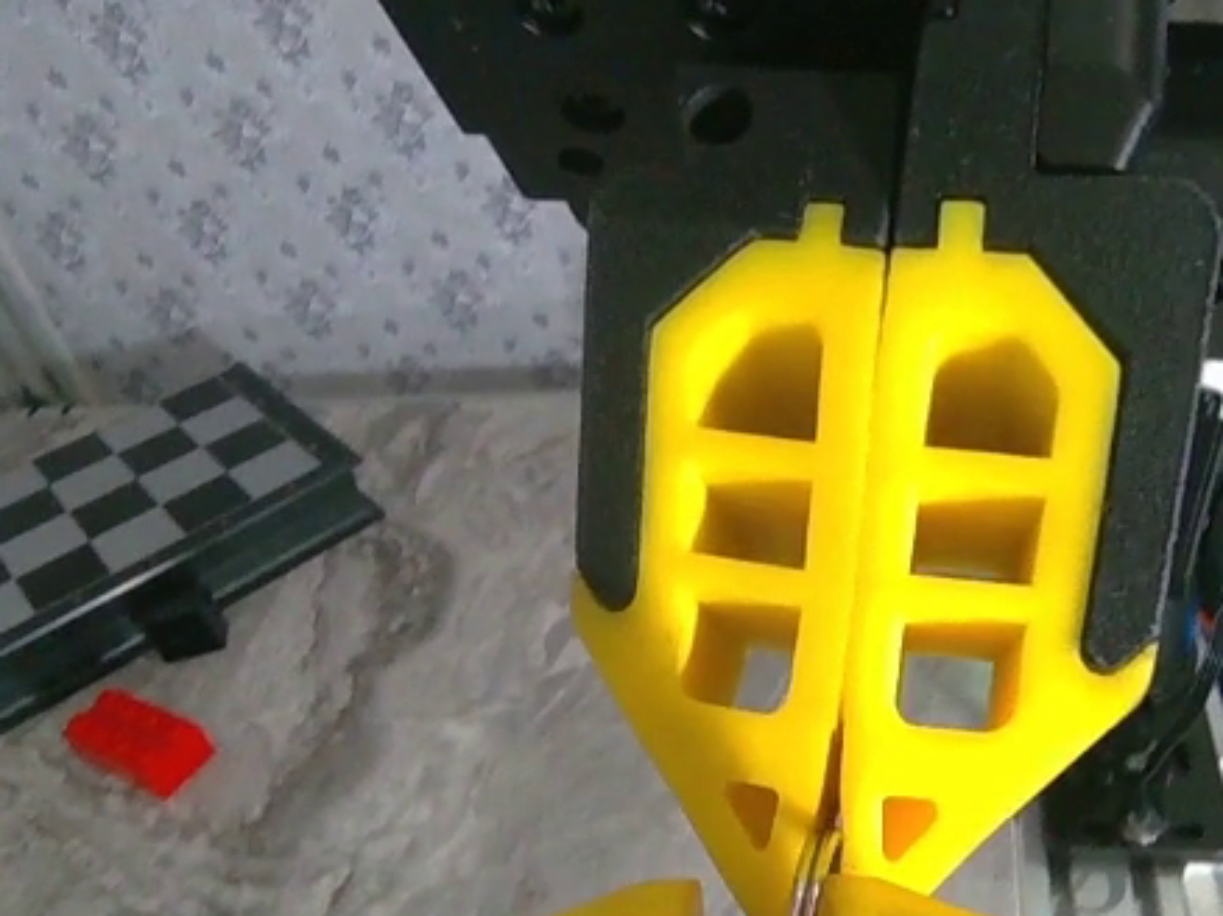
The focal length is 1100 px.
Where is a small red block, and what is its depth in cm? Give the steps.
Pixel: (127, 735)
Edge pixels: (122, 775), (156, 707)
Size in the image = √((156 - 122)² + (775 - 707)²) = 76 px
True size ≈ 3.3 cm
Depth = focal length · true size / size in the image = 1100 · 3.3 / 76 = 47.8 cm
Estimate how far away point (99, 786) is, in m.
0.50
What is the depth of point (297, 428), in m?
0.65
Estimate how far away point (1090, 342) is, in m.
0.09
